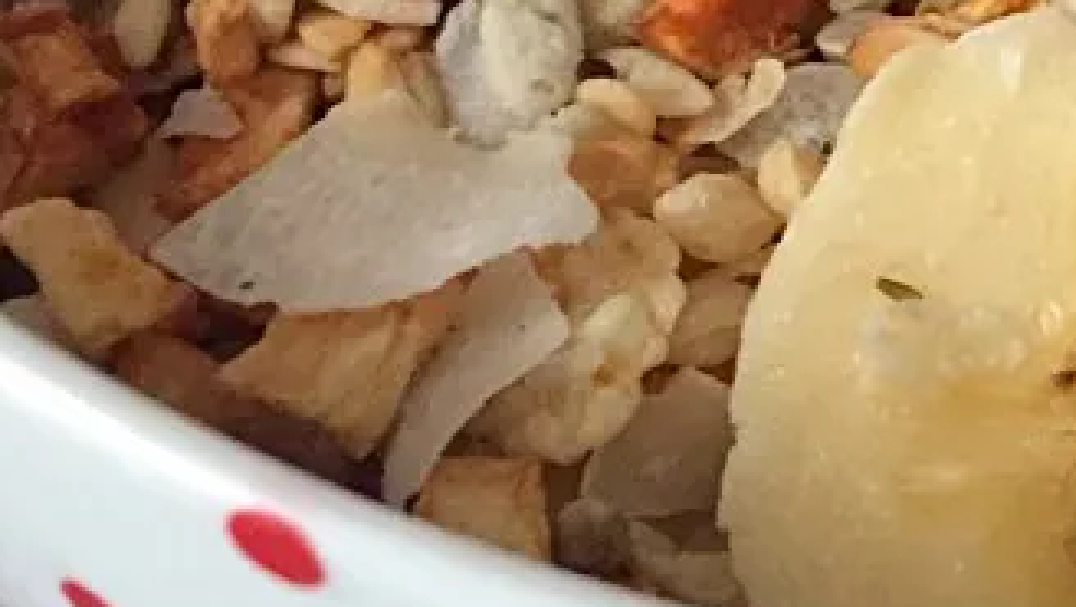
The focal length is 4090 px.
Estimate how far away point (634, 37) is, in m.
0.172
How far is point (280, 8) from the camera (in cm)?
17.0
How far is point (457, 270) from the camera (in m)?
0.161
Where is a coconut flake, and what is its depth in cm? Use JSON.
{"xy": [378, 211], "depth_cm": 16.3}
